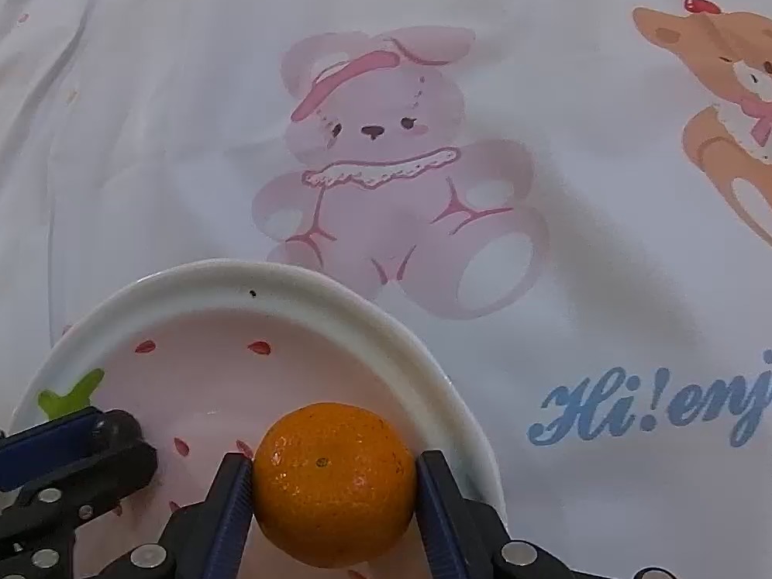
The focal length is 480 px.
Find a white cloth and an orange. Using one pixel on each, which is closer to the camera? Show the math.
White cloth: at (211, 83), depth ≈ 20.4 cm
Orange: at (331, 483), depth ≈ 10.3 cm
Comparison: 10.3 < 20.4
Answer: orange
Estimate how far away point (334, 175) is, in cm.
17.4
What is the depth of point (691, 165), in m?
0.119
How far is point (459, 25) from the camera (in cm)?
17.1
